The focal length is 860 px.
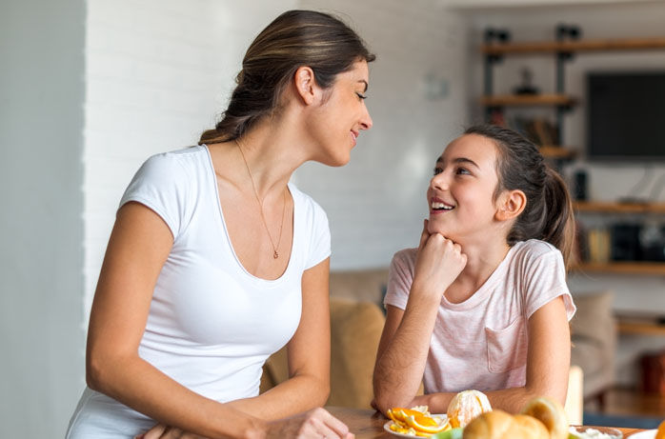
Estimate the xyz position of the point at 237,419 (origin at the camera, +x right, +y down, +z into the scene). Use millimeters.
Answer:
(-137, 289, 1237)

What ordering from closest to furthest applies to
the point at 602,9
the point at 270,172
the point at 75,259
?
the point at 270,172 → the point at 75,259 → the point at 602,9

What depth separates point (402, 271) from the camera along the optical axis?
1.73 metres

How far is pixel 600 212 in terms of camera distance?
20.5 feet

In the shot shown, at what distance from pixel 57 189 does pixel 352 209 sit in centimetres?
221

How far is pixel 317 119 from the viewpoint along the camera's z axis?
147 cm

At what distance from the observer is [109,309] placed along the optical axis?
1.26 metres

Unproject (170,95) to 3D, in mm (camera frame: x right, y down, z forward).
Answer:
(-623, -475, 3291)

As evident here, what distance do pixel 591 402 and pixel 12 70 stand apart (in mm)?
4003

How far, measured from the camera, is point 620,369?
242 inches

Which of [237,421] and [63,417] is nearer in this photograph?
[237,421]

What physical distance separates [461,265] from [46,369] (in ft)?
6.47

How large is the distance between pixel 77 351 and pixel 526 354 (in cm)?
188

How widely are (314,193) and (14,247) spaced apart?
5.81 feet

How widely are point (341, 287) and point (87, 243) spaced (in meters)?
1.61

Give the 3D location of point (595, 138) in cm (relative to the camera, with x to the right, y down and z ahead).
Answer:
(188, -58, 611)

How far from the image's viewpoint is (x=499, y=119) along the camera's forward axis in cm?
616

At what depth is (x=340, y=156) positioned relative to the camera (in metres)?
1.49

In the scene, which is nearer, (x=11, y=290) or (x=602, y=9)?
(x=11, y=290)

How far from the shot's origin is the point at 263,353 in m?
1.50

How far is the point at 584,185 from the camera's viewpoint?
6.10m

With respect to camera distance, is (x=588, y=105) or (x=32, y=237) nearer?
(x=32, y=237)

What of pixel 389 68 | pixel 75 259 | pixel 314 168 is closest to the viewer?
pixel 75 259
